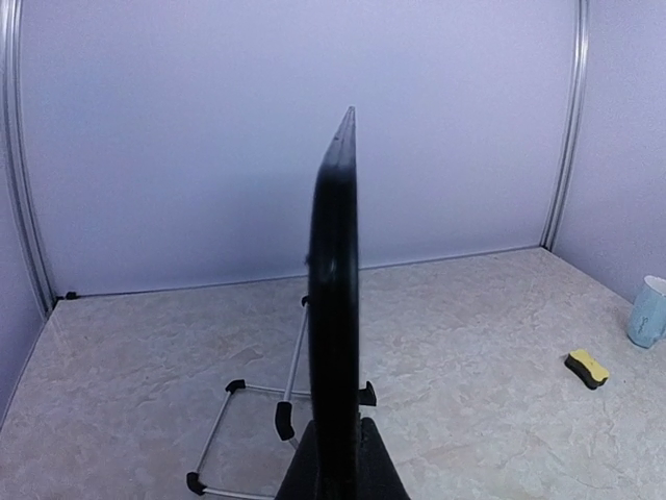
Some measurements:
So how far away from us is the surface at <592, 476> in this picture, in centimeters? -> 27.9 centimeters
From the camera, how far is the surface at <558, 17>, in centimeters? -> 65.8 centimeters
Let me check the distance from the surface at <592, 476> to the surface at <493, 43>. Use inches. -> 30.6 inches
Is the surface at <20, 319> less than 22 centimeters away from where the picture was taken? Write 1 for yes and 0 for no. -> 0
